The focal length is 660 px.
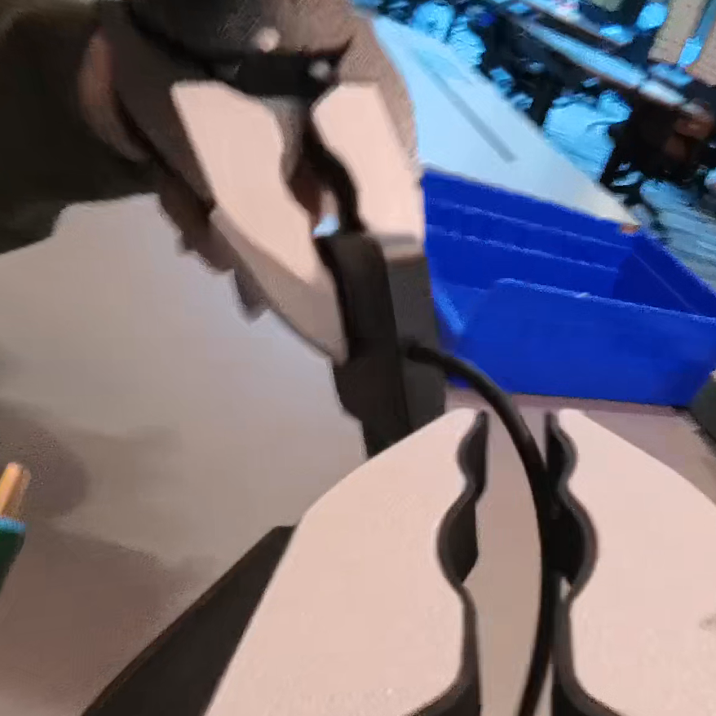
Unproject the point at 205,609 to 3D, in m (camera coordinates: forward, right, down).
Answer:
(0.084, -0.018, 0.032)

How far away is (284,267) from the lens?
0.211 meters

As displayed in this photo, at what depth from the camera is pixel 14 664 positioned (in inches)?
10.87

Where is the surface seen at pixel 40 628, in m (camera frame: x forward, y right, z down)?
(0.291, -0.123, 0.112)

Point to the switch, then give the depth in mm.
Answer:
[382, 353], 201 mm

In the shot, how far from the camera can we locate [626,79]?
10.454 feet

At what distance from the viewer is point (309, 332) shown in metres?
0.213

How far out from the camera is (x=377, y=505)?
9.9 centimetres

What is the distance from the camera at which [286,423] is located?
0.440m

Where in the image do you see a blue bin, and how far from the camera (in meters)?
(581, 336), 0.512 meters

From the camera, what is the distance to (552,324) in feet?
1.635

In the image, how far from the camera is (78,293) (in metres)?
0.507
